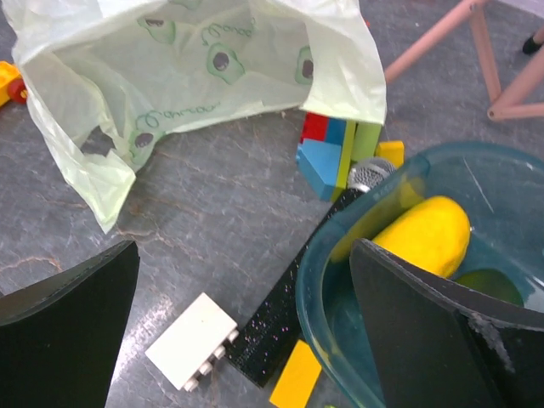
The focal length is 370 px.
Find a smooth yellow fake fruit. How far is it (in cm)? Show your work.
Pixel: (425, 237)
Edge pixels: (402, 215), (465, 251)
Size in the image = √((465 − 402)² + (251 − 215)²) = 73 px
Physical size ≈ 5.6 cm
Depth = focal length × physical size ÷ size in the image = 370 × 5.6 ÷ 73 = 28.4 cm
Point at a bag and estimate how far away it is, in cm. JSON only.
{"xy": [144, 68], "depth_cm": 32.4}
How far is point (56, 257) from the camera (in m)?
0.345
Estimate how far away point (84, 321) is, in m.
0.101
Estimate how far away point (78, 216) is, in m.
0.365
